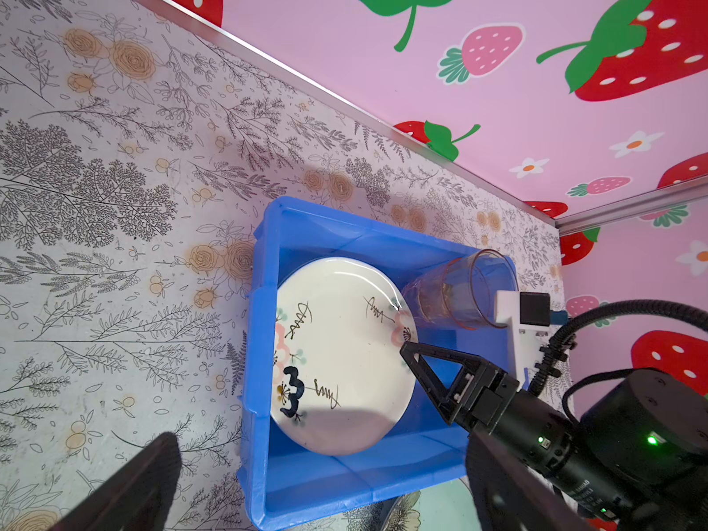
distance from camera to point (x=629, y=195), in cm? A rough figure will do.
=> The camera is 71 centimeters from point (x=629, y=195).
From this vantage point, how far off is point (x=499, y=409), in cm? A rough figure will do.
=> It's about 27 centimeters away.
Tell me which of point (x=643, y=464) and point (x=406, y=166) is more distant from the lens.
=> Point (x=406, y=166) is the more distant one.
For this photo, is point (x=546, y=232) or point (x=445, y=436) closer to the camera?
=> Pretty sure it's point (x=445, y=436).
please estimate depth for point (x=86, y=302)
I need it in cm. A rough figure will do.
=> 24 centimeters.
